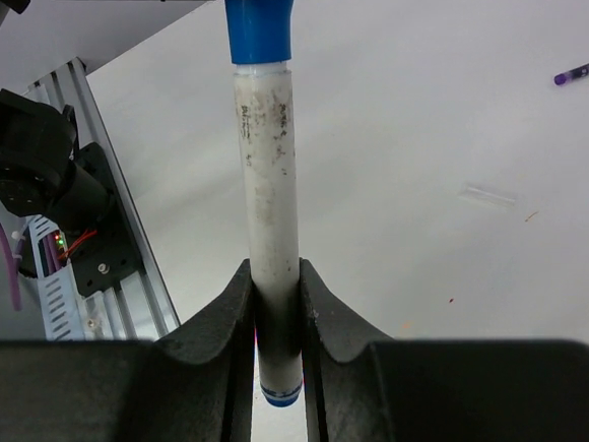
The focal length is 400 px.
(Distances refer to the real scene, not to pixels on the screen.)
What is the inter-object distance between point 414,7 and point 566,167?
26.2 centimetres

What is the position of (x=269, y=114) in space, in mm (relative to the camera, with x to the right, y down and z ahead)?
(-6, -25, 93)

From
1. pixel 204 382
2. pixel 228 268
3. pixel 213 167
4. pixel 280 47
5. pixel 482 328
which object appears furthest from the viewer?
pixel 213 167

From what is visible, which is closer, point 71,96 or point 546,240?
point 546,240

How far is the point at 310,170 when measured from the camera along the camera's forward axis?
40.2cm

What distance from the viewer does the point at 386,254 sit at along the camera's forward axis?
0.343 meters

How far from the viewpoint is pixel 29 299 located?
415 millimetres

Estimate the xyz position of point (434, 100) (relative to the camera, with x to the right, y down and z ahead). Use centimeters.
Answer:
(14.2, -12.3, 40.4)

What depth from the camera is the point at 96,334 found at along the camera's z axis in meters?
0.374

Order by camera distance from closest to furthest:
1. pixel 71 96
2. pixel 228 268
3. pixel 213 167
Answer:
pixel 228 268, pixel 213 167, pixel 71 96

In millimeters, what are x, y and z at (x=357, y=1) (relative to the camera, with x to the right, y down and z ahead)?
(81, -280, 502)

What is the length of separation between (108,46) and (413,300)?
0.604 metres

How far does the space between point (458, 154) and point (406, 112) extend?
72 mm

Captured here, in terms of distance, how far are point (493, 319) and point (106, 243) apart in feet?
1.206

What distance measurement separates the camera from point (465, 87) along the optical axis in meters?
0.401

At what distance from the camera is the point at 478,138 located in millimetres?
372

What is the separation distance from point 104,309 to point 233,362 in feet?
1.219

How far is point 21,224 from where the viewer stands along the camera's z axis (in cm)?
47.0

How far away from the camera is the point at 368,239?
1.159 feet

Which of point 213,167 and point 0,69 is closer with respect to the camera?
point 213,167

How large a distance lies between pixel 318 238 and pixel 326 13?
0.317m

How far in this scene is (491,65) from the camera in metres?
0.407

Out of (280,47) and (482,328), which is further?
(482,328)
